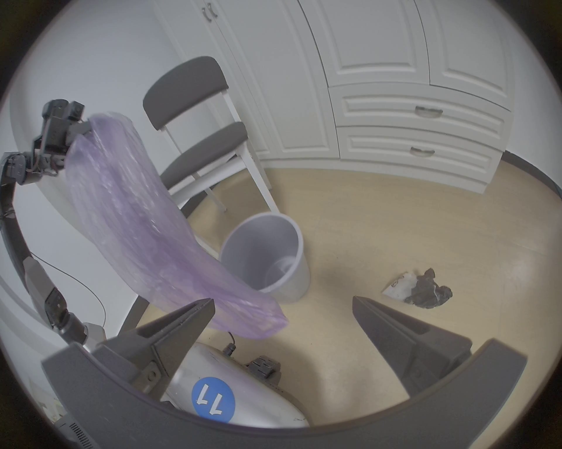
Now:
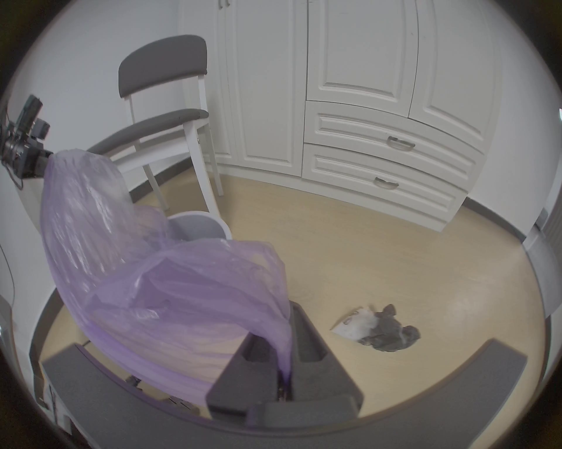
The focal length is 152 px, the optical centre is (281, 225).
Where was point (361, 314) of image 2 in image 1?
[405, 278]
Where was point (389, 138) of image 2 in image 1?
[416, 108]
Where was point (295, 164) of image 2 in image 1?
[331, 147]
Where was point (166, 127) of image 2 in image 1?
[224, 154]
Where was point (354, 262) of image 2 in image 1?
[399, 233]
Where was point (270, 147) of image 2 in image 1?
[304, 136]
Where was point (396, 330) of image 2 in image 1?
[431, 288]
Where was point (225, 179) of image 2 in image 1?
[270, 172]
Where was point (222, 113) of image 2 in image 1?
[251, 115]
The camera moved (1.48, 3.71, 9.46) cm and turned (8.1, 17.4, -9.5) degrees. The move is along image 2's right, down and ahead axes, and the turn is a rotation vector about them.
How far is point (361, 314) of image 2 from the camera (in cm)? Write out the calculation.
Same point in image 1: (405, 278)
Lens distortion: too large to triangulate
Depth by eye ≈ 31.0 cm
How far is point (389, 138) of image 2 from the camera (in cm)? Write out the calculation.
Same point in image 1: (416, 108)
Lens distortion: too large to triangulate
Depth by eye ≈ 45.2 cm
